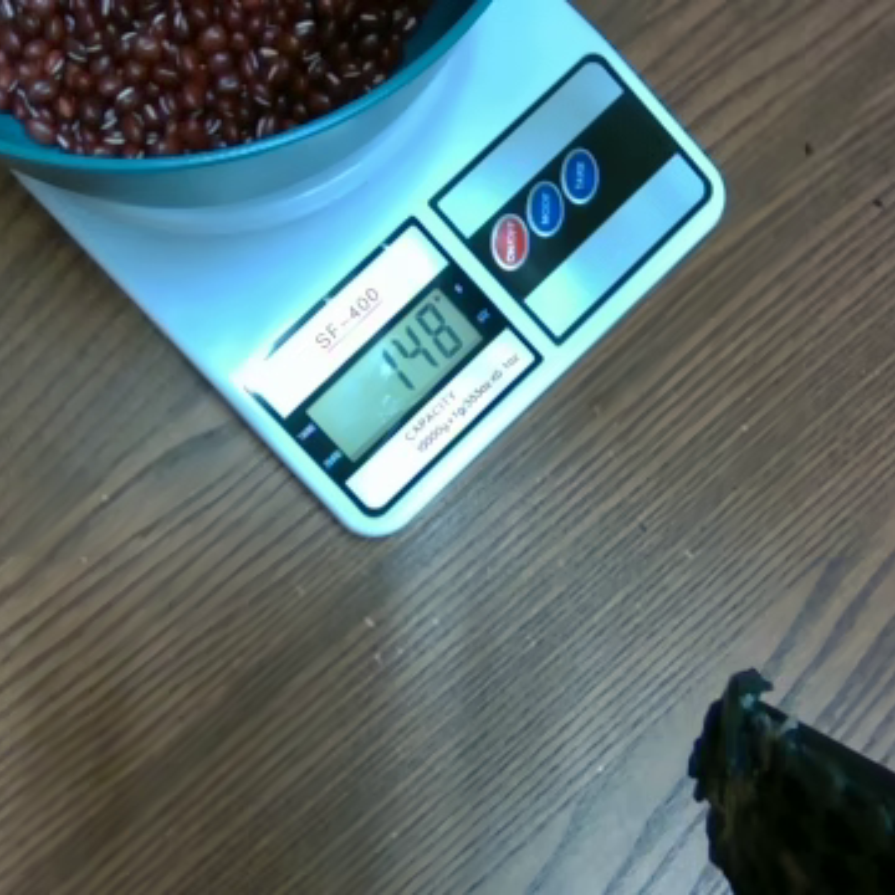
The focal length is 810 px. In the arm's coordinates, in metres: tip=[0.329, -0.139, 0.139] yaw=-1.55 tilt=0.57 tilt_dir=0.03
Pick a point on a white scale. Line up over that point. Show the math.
White scale: pixel (381, 302)
Spot straight below the gripper: (331, 619)
Error right in the image ≈ 0.013 m
Error up in the image ≈ 0.091 m
Image right, in the arm's axes = (cos(yaw), sin(yaw)) = (cos(-1.55), sin(-1.55)) = (0.021, -1.000)
Image up, in the arm's axes = (-sin(yaw), cos(yaw)) = (1.000, 0.021)
Move = error right × image right + error up × image up = 0.013 × (0.021, -1.000) + 0.091 × (1.000, 0.021) = (0.091, -0.011) m
Target = tip + move = (0.329, -0.139) + (0.091, -0.011) = (0.420, -0.150) m
Distance to move = √(0.091² + (-0.011)²) = 0.092 m
Already lined up (within 0.02 m)? 0.092 ≥ 0.02, so no
